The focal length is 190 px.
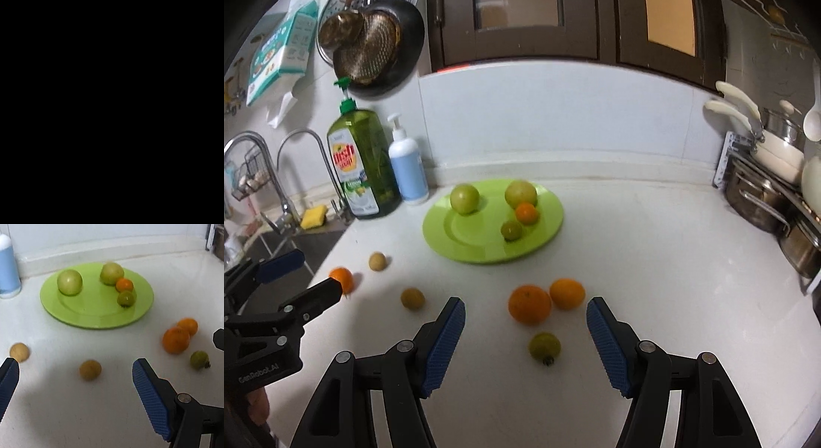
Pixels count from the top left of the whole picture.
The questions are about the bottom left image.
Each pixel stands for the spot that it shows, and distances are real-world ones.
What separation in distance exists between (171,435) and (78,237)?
46.9 centimetres

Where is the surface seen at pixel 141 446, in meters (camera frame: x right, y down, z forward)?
(0.038, 0.124, 0.183)

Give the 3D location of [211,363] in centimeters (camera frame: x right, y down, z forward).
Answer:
(16.1, 4.8, 27.1)

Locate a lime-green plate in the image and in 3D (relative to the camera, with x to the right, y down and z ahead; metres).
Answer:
(77, 312), at (-0.059, -0.041, 0.323)

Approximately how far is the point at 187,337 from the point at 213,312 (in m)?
0.156

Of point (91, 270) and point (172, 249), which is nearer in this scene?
point (91, 270)

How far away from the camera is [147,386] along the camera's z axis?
0.312ft

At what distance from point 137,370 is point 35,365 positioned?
18.2 centimetres

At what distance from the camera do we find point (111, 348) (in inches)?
11.08

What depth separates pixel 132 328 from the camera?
0.314m

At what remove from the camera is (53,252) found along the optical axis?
416mm

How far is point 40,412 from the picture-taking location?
200 millimetres

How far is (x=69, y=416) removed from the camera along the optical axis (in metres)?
0.202

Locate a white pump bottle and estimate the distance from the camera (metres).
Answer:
(1,266), 0.290 metres

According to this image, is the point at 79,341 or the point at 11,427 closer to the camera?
the point at 11,427

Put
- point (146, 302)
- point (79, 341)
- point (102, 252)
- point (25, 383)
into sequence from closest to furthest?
point (25, 383) → point (79, 341) → point (146, 302) → point (102, 252)

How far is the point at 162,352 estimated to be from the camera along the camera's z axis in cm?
28.3

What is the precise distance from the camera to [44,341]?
278 mm

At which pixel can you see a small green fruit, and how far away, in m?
[199, 359], 0.252 m

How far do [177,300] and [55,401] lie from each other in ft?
1.022
